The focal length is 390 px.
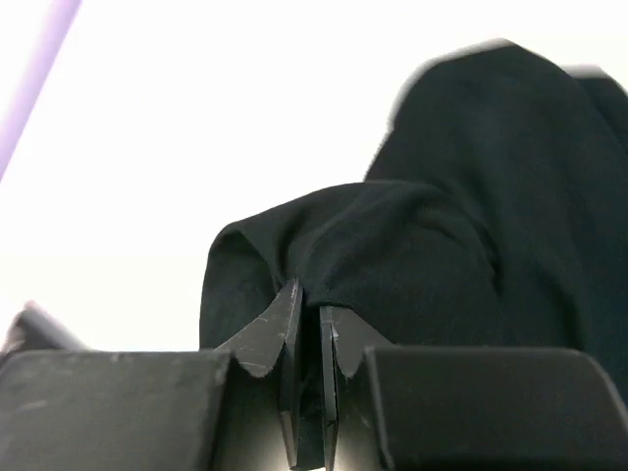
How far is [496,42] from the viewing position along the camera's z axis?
31.8cm

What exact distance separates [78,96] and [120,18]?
12.0 centimetres

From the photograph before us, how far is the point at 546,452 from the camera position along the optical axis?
1.10 inches

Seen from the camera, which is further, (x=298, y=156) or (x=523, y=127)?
(x=298, y=156)

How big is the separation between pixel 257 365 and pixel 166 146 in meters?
0.41

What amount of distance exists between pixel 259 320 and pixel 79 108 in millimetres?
537

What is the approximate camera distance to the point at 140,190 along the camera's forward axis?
438 mm

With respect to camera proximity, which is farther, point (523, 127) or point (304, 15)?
point (304, 15)

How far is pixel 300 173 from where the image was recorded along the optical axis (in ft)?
1.20

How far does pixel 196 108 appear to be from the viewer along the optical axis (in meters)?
0.43

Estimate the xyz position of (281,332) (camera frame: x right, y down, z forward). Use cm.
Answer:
(-0.7, 2.4, 9.3)

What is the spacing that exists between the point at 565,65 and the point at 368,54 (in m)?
0.16

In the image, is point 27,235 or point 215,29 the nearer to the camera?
point 215,29

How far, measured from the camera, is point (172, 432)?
33 millimetres

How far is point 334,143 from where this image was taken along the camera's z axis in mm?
357

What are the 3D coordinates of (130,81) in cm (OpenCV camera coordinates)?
(-22.6, -19.0, 48.0)

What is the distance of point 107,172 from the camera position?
465 millimetres

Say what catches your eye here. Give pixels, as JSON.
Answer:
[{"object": "t-shirt", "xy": [471, 226]}]
